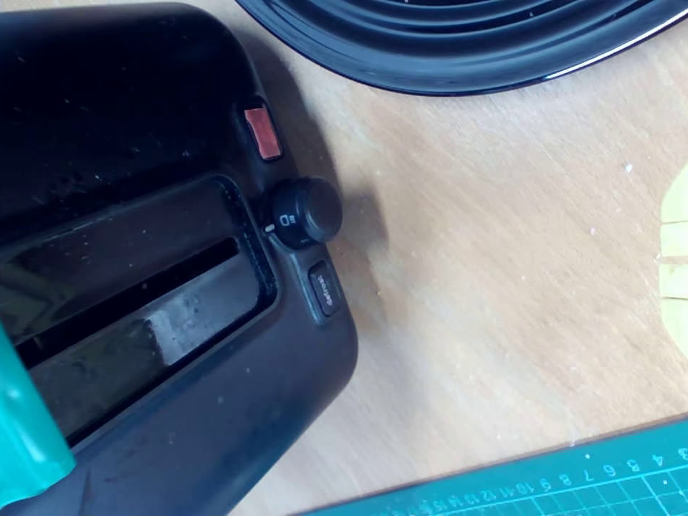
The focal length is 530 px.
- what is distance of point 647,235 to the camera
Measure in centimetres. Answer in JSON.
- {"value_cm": 24.6}
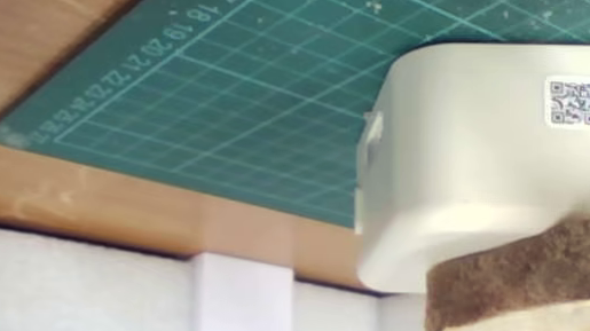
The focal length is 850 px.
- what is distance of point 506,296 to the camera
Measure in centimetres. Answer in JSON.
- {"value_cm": 27.2}
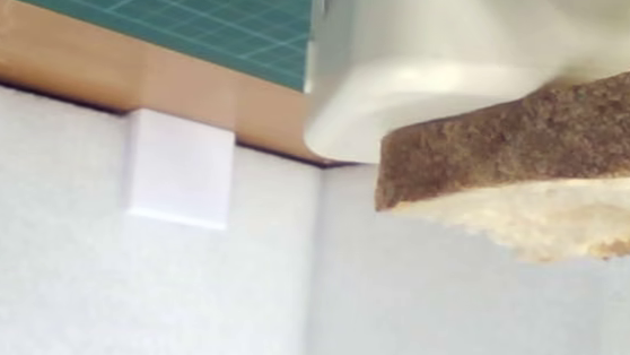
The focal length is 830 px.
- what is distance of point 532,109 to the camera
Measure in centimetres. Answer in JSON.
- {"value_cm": 22.7}
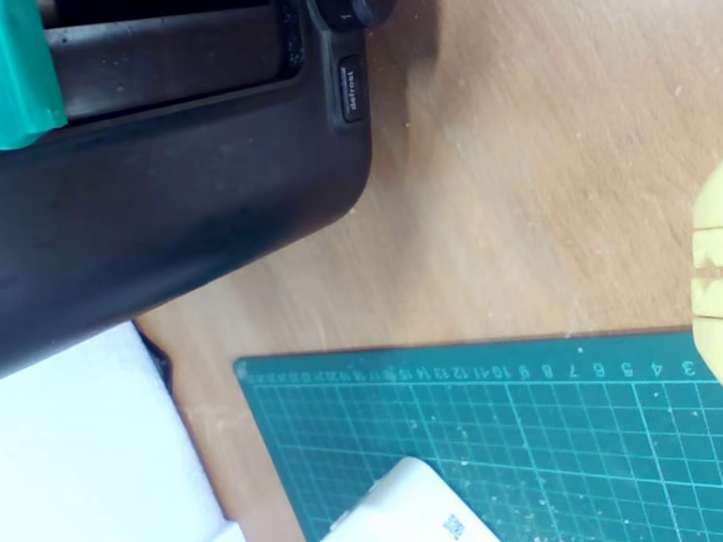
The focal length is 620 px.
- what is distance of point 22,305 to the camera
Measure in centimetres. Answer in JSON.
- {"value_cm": 20.1}
